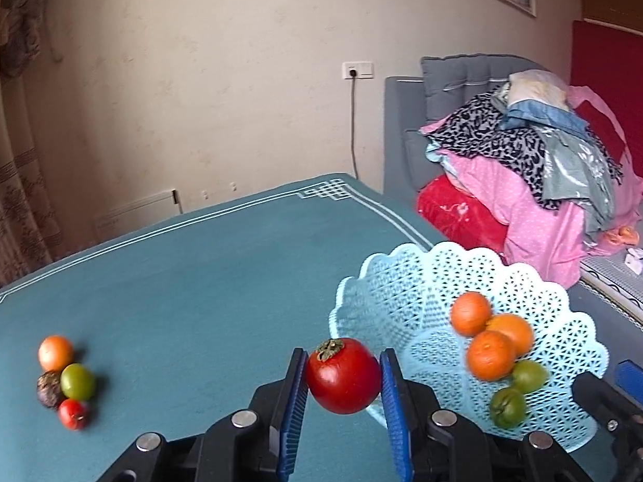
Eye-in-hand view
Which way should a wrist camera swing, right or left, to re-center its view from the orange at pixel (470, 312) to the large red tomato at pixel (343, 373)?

Left

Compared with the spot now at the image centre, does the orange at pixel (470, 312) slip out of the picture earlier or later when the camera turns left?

Earlier

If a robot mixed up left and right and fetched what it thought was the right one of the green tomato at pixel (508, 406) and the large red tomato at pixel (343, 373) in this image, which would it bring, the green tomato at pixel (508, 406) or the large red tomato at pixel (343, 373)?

The large red tomato

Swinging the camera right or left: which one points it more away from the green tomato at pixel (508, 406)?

Left

